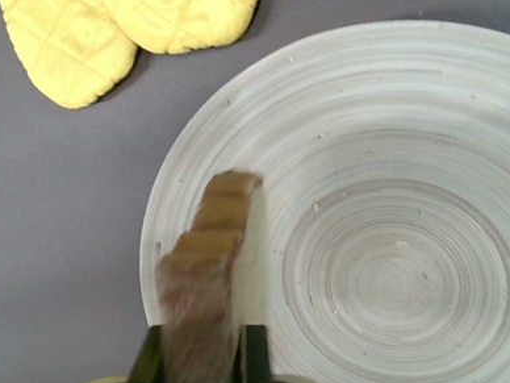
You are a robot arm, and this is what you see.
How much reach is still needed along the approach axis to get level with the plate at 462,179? 10.2 centimetres
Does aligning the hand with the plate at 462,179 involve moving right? Yep
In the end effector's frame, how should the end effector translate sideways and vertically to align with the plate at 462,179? Right by 12.6 centimetres; up by 4.2 centimetres
